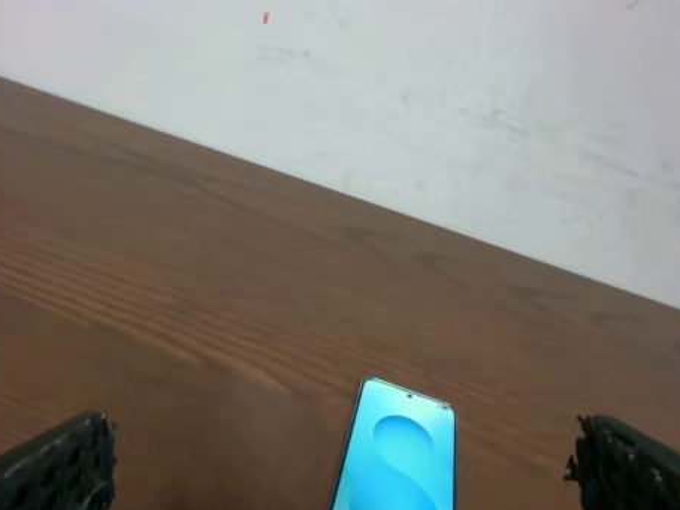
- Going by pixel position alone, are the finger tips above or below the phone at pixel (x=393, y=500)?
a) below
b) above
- b) above
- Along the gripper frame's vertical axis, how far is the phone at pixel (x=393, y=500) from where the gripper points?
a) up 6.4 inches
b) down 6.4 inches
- b) down 6.4 inches
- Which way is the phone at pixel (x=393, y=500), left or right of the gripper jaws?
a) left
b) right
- b) right
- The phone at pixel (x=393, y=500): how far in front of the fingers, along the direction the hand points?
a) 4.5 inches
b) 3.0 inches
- a) 4.5 inches
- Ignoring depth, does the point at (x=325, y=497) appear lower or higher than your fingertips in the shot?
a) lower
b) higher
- a) lower
